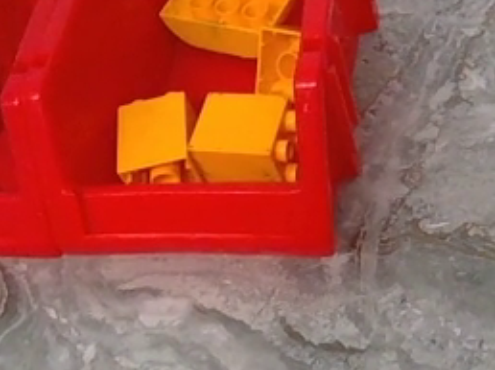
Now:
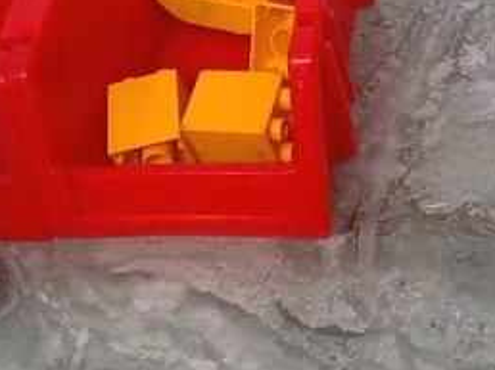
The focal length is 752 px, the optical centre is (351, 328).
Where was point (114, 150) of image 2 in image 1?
[123, 170]
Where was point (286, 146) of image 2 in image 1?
[291, 167]
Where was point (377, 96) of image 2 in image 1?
[379, 119]
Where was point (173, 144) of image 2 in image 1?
[181, 164]
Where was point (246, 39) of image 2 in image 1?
[252, 63]
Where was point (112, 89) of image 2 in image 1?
[122, 110]
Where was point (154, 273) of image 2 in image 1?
[160, 289]
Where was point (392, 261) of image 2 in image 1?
[393, 279]
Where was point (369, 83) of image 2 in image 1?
[372, 106]
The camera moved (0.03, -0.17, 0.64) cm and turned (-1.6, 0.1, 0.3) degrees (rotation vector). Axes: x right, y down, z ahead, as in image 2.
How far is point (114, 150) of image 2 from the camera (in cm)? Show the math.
Match in image 1: (123, 170)
Lens distortion: small
Corrected for the turn = (123, 170) rotated by (1.6, -0.1, -0.3) degrees = (119, 149)
Disparity in x = 119 - 114 = 5 px, too small to triangulate
Depth: about 31.2 cm
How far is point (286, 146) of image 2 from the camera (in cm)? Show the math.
Match in image 1: (291, 167)
Lens distortion: small
Corrected for the turn = (291, 167) rotated by (1.6, -0.1, -0.3) degrees = (288, 145)
Disparity in x = 288 - 286 = 2 px, too small to triangulate
Depth: about 31.1 cm
